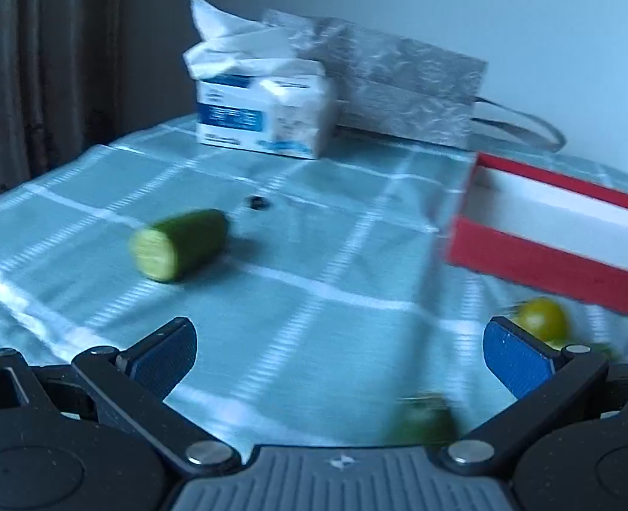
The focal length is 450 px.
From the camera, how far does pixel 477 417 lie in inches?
7.37

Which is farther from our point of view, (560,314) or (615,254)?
(615,254)

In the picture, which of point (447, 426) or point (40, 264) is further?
point (40, 264)

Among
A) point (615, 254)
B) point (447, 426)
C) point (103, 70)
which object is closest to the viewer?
point (447, 426)

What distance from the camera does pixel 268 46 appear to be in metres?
0.418

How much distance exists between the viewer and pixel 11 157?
639 millimetres

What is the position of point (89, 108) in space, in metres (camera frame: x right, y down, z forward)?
(-0.518, -0.321, 0.885)

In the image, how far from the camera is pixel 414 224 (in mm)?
345

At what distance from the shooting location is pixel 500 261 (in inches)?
11.04

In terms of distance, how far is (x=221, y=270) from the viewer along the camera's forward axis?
273 mm

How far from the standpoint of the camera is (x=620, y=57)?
61.5 cm

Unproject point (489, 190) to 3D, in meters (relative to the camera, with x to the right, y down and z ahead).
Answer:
(0.179, -0.065, 0.427)

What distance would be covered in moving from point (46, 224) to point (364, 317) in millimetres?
241

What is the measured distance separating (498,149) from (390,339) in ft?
1.437

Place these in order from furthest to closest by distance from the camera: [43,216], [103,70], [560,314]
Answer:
[103,70]
[43,216]
[560,314]

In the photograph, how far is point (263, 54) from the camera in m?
0.423

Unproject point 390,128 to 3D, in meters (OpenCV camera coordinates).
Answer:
(0.092, -0.154, 0.522)

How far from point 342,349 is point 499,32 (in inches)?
28.24

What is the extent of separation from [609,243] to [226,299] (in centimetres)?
33.7

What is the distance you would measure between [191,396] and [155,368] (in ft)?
0.278

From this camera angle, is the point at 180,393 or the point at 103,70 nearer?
the point at 180,393

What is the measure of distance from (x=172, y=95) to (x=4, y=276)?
2.772ft

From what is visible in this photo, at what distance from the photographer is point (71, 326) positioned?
0.209 meters
